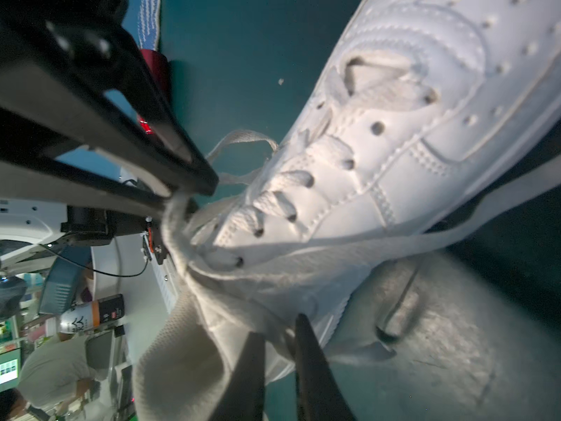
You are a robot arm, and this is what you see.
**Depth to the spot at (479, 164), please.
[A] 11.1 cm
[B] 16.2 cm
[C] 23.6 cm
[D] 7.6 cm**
[D] 7.6 cm

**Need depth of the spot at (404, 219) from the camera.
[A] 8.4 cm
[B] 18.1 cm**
[A] 8.4 cm

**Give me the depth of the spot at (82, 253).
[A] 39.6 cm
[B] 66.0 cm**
[B] 66.0 cm

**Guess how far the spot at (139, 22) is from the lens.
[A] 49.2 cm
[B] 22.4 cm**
[A] 49.2 cm

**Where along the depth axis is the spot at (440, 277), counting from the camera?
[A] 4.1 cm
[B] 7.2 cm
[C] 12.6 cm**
[C] 12.6 cm

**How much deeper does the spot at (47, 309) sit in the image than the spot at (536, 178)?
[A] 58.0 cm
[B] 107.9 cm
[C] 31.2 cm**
[A] 58.0 cm

